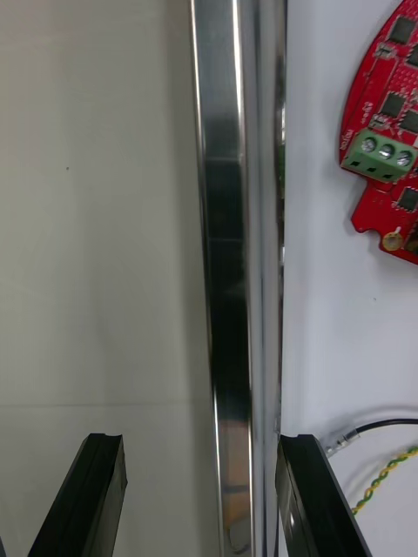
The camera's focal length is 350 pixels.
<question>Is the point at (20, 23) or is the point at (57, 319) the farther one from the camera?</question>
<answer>Between the point at (57, 319) and the point at (20, 23), the one that lies farther from the camera is the point at (57, 319).</answer>
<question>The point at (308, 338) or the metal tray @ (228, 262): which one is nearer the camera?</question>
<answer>Between the metal tray @ (228, 262) and the point at (308, 338), the nearer to the camera turns out to be the metal tray @ (228, 262).</answer>
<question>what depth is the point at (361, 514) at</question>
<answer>The point at (361, 514) sits 0.148 meters from the camera.</answer>
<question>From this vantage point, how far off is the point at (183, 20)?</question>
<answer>The camera is separated from the point at (183, 20) by 0.104 meters.</answer>
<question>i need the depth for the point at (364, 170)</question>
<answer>The distance from the camera to the point at (364, 170) is 0.104 meters.</answer>
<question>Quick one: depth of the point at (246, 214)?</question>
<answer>Looking through the camera, the point at (246, 214) is about 0.090 meters away.</answer>
